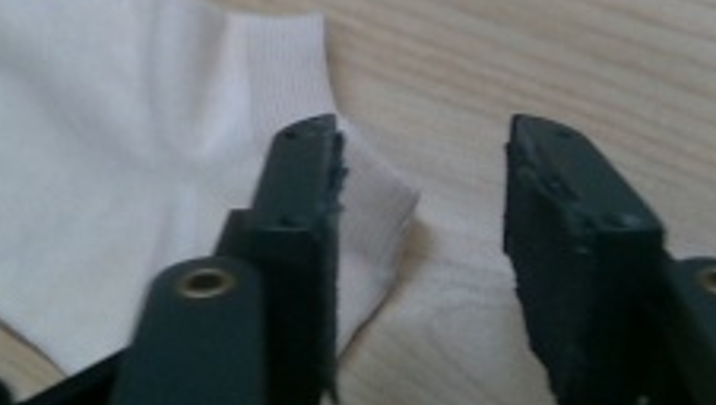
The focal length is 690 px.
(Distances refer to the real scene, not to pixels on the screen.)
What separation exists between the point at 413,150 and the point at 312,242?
0.078 metres

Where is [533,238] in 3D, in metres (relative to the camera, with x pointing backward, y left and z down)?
(-0.087, -0.022, 0.004)

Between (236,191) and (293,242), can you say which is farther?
(236,191)

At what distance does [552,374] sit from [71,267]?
4.15 inches

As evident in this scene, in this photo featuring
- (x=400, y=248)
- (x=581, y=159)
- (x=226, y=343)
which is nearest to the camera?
(x=226, y=343)

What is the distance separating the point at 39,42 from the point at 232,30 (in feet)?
0.157

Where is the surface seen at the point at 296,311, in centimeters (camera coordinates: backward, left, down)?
(-7.6, 0.7, 1.2)

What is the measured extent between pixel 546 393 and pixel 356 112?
0.233 ft

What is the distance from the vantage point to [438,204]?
0.463 ft

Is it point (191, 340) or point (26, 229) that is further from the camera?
point (26, 229)

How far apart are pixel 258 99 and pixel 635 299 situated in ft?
0.324

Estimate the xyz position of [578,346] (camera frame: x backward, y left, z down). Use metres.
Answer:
(-0.076, -0.024, 0.016)

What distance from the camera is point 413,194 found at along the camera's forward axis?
0.447ft

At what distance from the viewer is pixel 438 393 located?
125 mm

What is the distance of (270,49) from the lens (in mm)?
156

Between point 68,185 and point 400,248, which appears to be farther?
point 68,185

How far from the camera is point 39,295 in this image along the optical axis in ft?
0.480

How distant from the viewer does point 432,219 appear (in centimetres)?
14.0

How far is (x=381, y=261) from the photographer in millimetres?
135

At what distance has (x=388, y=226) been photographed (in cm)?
13.5

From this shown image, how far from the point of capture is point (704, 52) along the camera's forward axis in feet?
0.475

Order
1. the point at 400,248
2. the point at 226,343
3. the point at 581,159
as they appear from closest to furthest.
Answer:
1. the point at 226,343
2. the point at 581,159
3. the point at 400,248

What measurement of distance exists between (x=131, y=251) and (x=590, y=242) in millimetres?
104
